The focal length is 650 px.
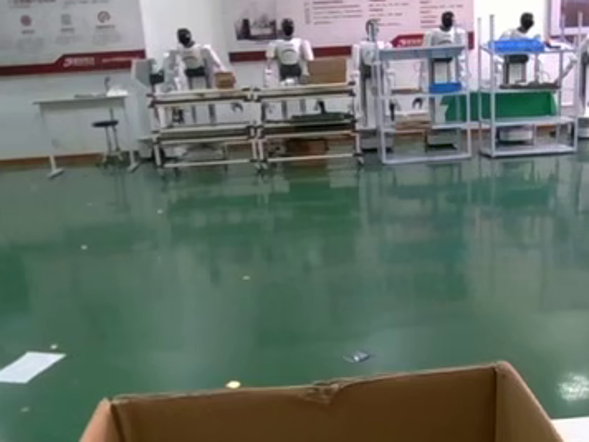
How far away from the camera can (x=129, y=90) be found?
22.352 ft

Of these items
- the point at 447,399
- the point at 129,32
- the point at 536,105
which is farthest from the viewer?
the point at 129,32

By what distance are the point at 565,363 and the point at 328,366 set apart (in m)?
0.92

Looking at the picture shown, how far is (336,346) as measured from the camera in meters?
2.73

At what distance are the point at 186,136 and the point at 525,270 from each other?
157.12 inches

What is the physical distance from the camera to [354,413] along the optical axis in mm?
385

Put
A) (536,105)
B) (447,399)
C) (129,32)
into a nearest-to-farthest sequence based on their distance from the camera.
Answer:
(447,399) → (536,105) → (129,32)

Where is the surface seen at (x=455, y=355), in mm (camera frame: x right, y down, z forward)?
(649, 539, 2533)

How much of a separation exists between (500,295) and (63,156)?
522.8 cm

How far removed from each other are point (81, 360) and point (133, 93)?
4369 millimetres

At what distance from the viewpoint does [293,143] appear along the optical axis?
260.57 inches

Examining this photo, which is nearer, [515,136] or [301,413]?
[301,413]

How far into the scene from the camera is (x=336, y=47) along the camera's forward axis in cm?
663.0

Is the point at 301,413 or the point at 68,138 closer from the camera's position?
the point at 301,413

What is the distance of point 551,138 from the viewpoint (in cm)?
625.4

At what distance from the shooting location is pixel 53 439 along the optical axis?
7.465 feet

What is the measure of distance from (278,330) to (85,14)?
486.1 centimetres

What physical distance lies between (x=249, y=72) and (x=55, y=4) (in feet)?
6.30

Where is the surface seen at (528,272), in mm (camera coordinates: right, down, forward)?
(1243, 270, 3336)

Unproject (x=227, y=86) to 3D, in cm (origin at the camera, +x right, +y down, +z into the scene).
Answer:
(-60.5, -123.1, 626.6)

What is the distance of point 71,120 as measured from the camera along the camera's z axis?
6.83 meters

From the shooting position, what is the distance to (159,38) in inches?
263.75

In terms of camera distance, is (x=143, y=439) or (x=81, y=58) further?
(x=81, y=58)
